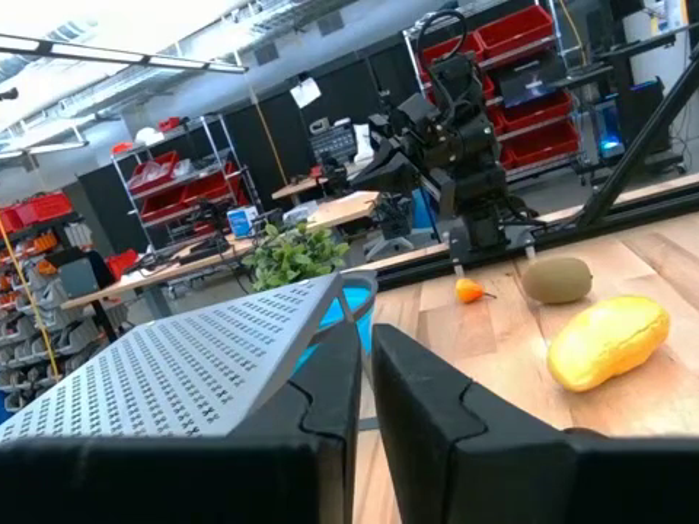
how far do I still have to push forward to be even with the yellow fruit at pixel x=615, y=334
about 24.4 centimetres

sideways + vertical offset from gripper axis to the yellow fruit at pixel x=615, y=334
22.7 centimetres to the right, then 12.6 centimetres down

